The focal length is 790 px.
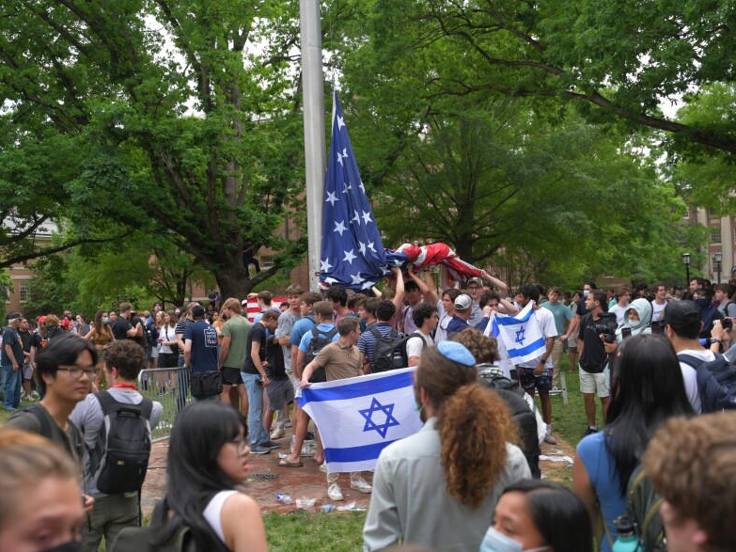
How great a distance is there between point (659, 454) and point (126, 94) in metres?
24.2

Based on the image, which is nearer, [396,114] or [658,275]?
[396,114]

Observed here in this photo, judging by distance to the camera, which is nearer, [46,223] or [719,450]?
[719,450]

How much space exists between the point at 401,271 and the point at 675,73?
20.8 ft

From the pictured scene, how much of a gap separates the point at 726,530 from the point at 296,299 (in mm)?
9791

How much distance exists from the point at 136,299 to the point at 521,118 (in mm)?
34874

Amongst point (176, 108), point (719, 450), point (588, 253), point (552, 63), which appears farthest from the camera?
point (588, 253)

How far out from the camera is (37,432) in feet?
12.9

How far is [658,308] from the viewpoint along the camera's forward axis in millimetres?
15780

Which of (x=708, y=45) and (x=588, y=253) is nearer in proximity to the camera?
(x=708, y=45)

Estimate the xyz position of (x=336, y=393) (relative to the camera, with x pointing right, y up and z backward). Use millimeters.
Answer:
(-330, -1212, -8151)

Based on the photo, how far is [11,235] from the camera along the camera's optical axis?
3229 cm

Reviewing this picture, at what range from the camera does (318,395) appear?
8241 millimetres

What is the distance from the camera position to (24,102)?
80.2 ft

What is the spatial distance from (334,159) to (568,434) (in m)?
5.60

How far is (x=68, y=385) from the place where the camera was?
166 inches

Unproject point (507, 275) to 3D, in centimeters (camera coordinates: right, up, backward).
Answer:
(889, 6, -5079)

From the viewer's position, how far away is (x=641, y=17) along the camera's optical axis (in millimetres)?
13963

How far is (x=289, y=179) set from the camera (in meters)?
24.9

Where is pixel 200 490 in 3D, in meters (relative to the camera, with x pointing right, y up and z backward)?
(-0.61, -0.78, -2.87)

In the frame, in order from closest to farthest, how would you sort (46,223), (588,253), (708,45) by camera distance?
(708,45) < (588,253) < (46,223)

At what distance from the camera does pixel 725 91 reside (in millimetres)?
27355

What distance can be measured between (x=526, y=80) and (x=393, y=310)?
1081cm
